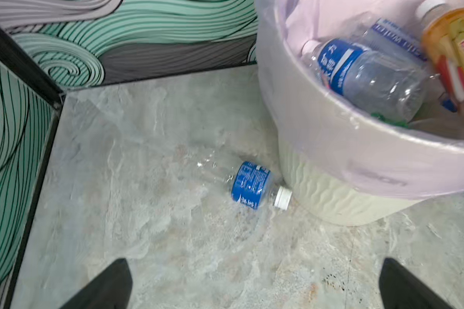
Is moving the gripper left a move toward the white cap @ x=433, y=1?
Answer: no
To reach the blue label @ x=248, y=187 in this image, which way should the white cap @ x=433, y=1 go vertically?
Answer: down
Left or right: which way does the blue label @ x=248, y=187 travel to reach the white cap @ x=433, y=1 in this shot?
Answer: right
